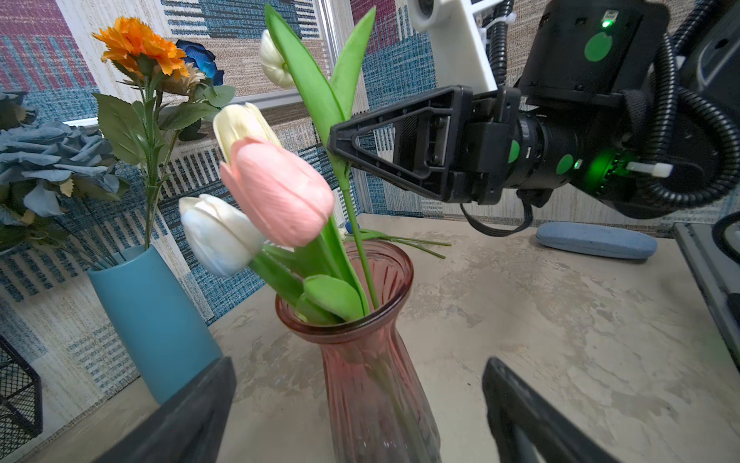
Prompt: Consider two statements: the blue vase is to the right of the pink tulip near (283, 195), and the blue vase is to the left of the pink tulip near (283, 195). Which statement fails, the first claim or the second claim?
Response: the first claim

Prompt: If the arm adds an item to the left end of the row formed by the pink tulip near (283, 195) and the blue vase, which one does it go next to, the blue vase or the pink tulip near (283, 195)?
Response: the blue vase

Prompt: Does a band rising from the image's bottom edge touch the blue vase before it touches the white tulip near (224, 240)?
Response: yes

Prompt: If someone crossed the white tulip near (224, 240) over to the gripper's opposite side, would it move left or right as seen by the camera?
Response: right

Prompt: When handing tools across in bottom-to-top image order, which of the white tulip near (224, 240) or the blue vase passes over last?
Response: the white tulip

